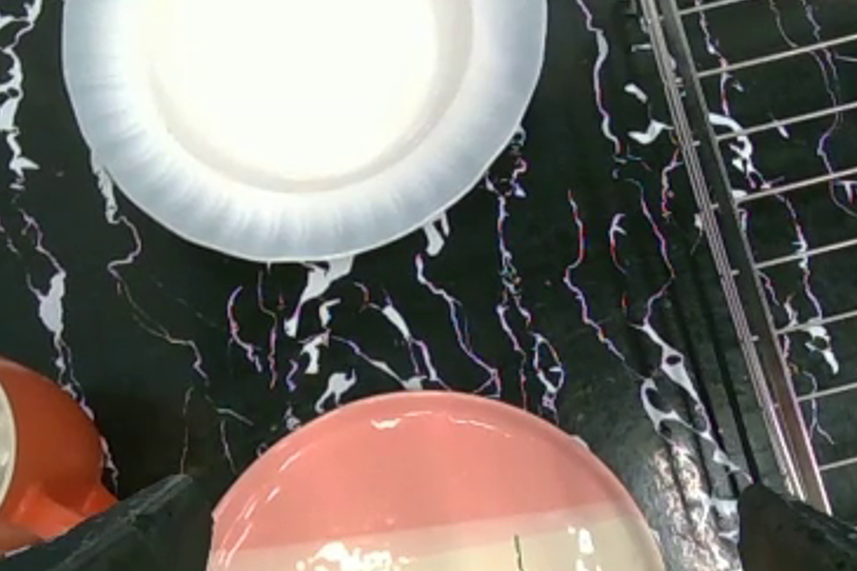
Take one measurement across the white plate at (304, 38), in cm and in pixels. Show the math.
Real span ~ 20.6 cm
Edges: (64, 34), (543, 34)
Apparent span = 543 - 64 = 479 px
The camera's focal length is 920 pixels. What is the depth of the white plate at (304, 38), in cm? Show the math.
Depth = focal length * real span / apparent span = 920 * 20.6 / 479 = 39.6 cm
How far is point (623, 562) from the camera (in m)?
0.392
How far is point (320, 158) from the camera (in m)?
0.407
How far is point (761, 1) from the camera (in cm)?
43.4
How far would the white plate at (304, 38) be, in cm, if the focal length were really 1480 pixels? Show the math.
Depth = focal length * real span / apparent span = 1480 * 20.6 / 479 = 63.6 cm
